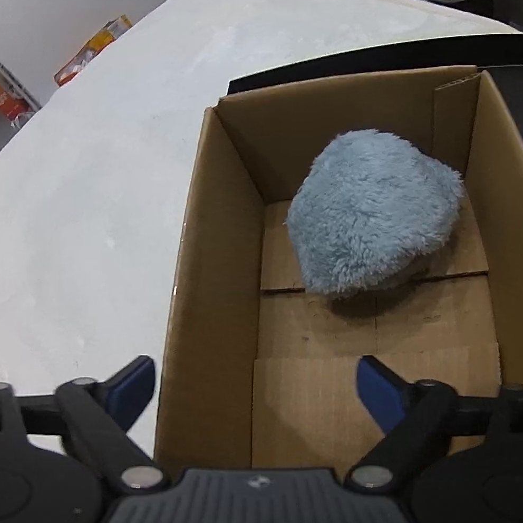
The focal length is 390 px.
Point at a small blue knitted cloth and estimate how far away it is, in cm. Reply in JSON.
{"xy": [374, 205], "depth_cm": 15.9}
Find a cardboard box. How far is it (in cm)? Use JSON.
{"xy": [260, 355], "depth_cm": 22.6}
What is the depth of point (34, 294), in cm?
34.0
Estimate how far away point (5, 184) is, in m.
0.477
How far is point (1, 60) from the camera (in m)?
1.056
